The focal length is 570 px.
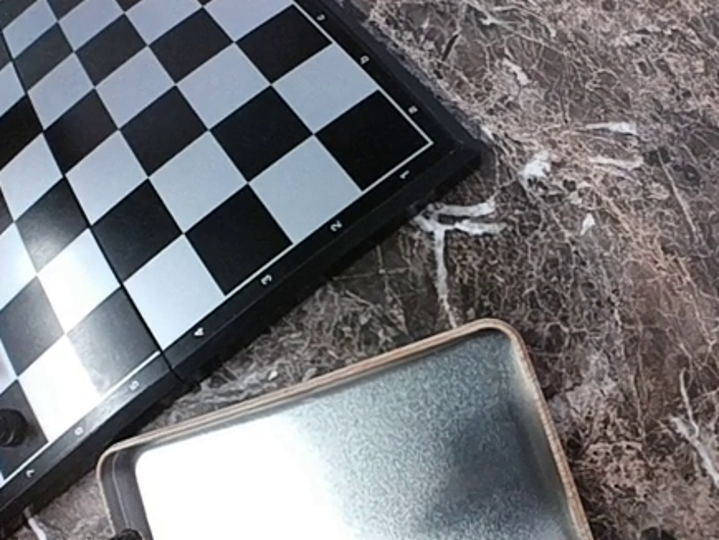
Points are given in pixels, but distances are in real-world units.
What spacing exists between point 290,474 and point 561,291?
0.123 m

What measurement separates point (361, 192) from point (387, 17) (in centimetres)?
9.9

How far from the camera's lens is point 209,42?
235 millimetres

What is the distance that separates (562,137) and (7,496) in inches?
10.93

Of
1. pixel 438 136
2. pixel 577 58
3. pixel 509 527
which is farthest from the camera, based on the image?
pixel 577 58

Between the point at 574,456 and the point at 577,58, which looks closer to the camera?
the point at 574,456

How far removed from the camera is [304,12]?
233 mm

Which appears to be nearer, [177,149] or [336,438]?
[336,438]

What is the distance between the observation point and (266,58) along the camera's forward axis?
0.228 m

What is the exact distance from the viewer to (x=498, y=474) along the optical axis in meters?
0.190

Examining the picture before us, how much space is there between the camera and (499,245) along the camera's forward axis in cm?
21.3

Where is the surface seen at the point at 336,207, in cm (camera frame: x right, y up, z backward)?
(-0.9, 2.3, -20.7)

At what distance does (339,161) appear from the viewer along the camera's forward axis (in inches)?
8.32

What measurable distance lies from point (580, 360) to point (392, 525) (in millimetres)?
92

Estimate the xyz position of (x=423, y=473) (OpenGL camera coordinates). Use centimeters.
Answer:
(2.3, -7.3, -19.4)

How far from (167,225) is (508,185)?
0.135 meters

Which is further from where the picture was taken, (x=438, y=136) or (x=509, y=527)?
(x=438, y=136)

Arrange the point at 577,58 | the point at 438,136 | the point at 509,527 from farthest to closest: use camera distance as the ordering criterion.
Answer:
the point at 577,58 → the point at 438,136 → the point at 509,527

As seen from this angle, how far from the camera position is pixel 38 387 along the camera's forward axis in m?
0.204

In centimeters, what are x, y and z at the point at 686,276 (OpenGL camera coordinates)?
(13.0, -0.2, -20.0)

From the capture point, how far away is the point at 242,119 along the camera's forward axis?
221 mm

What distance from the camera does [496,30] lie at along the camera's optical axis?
238 millimetres

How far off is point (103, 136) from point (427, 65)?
146mm
